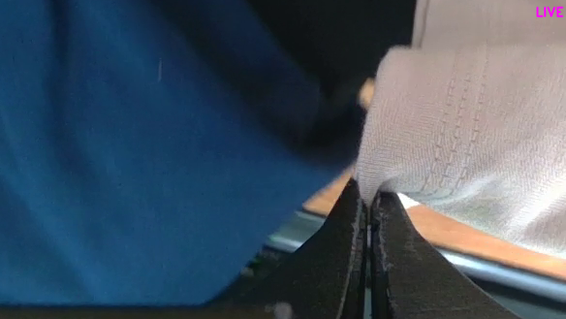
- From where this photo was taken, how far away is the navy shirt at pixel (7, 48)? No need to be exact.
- 16 cm
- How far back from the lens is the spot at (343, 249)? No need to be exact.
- 10 cm
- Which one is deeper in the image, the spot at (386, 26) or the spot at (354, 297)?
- the spot at (386, 26)
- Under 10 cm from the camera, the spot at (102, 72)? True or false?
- false
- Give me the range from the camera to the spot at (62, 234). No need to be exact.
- 19 cm
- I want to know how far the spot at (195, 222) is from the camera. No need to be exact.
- 17 cm
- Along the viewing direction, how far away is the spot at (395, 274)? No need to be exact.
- 9 cm
